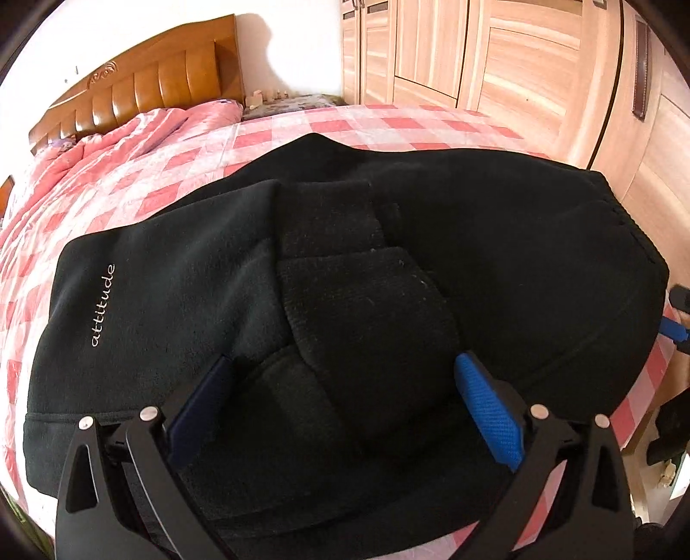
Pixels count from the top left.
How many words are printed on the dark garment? There is one word printed on it.
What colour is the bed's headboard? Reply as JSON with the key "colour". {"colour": "brown"}
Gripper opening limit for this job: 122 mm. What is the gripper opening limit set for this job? 122 mm
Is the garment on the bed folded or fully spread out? Folded
Quick check: how far is the black fleece pants at <496, 241> from point <530, 277>? 3.2 centimeters.
